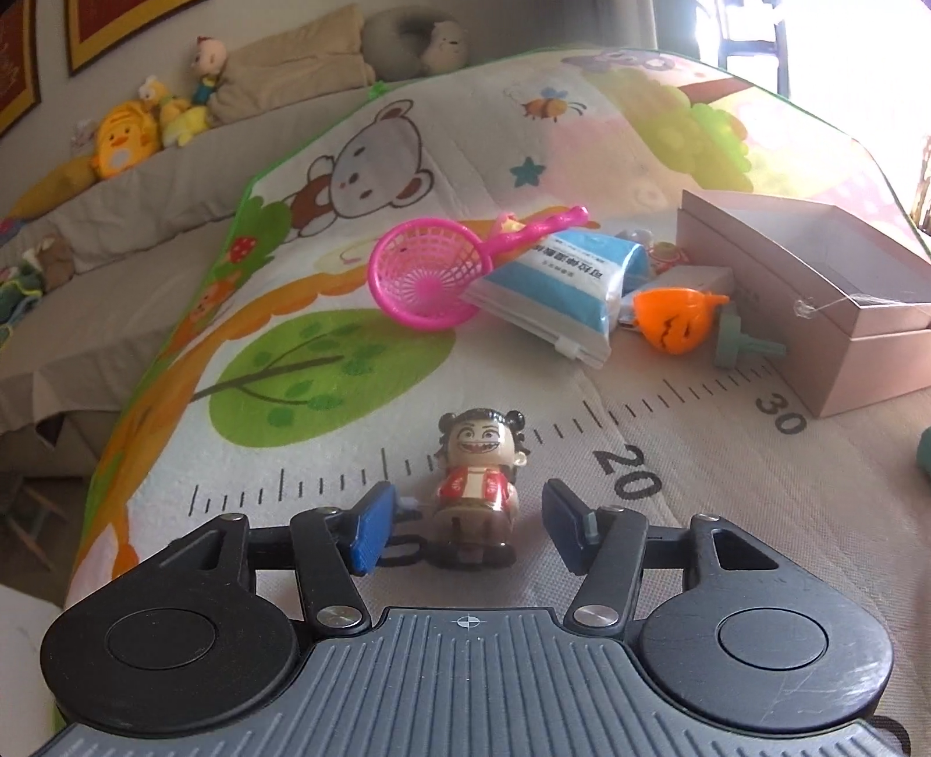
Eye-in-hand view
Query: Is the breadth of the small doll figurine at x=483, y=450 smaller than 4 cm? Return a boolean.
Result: True
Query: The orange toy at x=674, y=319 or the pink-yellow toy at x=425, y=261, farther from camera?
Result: pink-yellow toy
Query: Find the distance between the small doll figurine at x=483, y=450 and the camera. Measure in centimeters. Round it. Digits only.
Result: 15
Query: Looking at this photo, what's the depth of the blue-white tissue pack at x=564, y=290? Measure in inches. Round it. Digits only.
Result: 9
